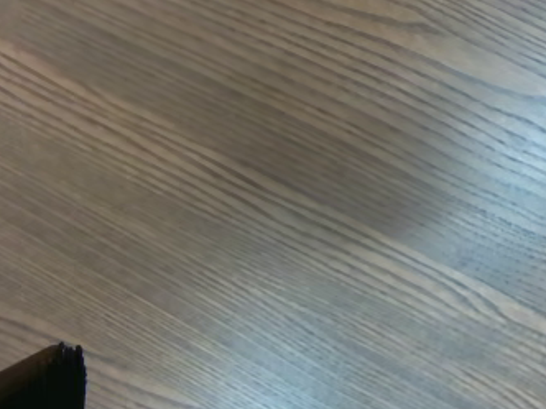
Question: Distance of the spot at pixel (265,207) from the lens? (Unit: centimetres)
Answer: The spot at pixel (265,207) sits about 33.8 centimetres away.

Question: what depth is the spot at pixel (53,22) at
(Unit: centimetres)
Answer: Maybe 35.2 centimetres.

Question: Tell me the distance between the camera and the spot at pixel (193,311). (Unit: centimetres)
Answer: Maybe 36.1 centimetres.

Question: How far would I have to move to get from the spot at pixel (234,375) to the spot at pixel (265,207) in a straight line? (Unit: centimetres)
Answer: Approximately 11.5 centimetres.

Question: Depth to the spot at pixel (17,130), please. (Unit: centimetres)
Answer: It's about 37.0 centimetres away.

